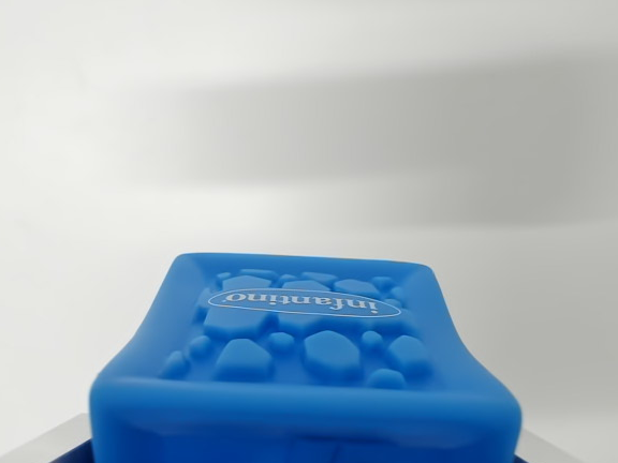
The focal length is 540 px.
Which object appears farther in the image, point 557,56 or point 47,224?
point 47,224

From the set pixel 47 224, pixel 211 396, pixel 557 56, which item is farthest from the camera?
pixel 47 224

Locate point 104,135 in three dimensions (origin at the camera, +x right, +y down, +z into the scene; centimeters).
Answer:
(-9.4, -4.4, 25.2)

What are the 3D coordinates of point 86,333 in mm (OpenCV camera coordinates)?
(-114, 53, 278)

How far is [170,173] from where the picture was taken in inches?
10.10

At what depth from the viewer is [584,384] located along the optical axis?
283mm

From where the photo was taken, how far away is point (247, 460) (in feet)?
0.240

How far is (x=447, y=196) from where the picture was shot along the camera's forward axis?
0.258m

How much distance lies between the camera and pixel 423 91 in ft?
0.806

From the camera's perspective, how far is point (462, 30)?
0.783ft

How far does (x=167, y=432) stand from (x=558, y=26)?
0.238 m

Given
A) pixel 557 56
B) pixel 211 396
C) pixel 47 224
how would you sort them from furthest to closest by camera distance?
pixel 47 224 > pixel 557 56 > pixel 211 396

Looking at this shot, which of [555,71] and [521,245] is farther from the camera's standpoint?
[521,245]

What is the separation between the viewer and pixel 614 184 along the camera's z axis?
0.255 m

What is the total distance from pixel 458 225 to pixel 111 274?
172mm

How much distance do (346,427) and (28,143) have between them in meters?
0.236

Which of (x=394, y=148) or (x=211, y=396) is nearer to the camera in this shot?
(x=211, y=396)

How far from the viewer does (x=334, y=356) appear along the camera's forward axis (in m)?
0.077

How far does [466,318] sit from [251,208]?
0.397ft

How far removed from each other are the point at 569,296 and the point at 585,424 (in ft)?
0.248

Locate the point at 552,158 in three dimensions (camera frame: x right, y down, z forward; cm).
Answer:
(11.2, -3.4, 25.2)

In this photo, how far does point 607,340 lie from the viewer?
0.277m

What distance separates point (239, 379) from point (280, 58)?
195 mm
